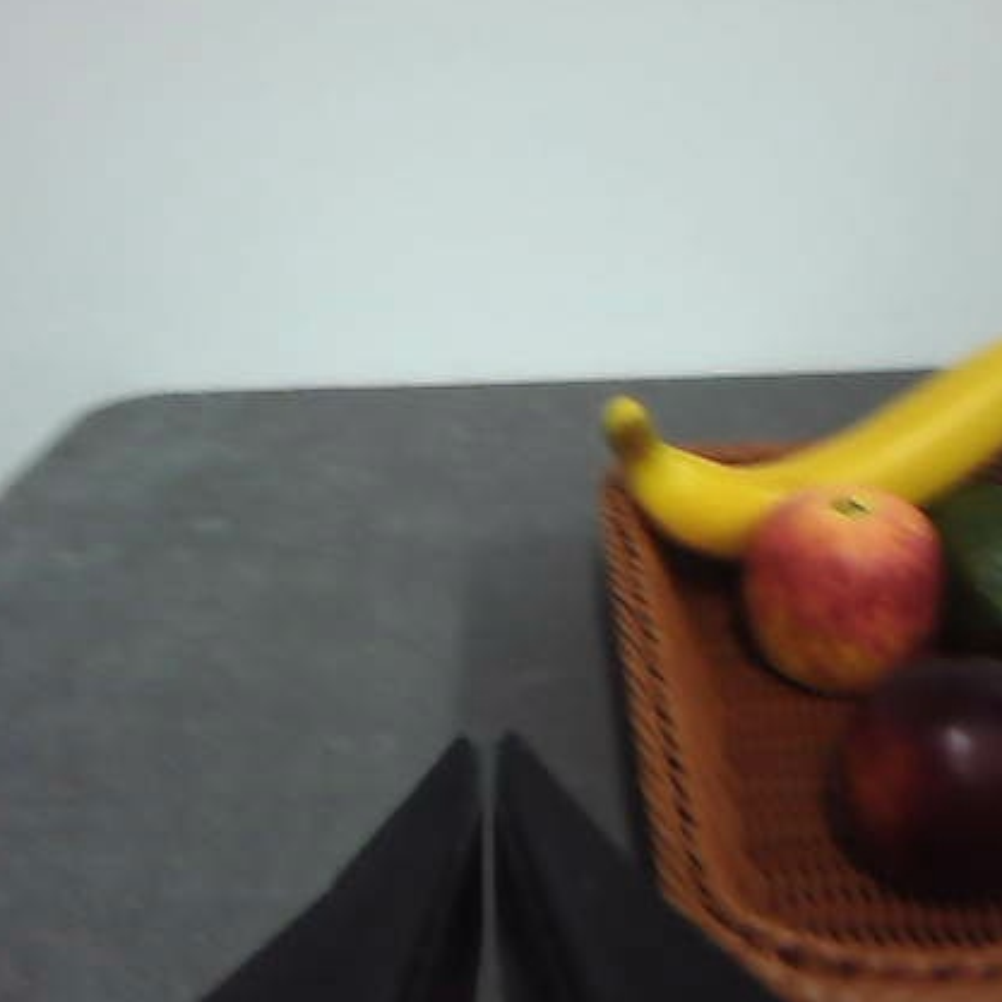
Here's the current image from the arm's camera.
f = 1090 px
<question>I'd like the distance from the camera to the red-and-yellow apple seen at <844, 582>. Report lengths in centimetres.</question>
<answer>36.9 cm.</answer>
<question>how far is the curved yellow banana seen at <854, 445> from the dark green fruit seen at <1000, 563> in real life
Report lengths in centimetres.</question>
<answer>7.5 cm.</answer>
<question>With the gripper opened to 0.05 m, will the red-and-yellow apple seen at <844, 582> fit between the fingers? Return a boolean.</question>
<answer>False</answer>
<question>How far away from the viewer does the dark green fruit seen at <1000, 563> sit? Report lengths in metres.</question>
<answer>0.392 m.</answer>
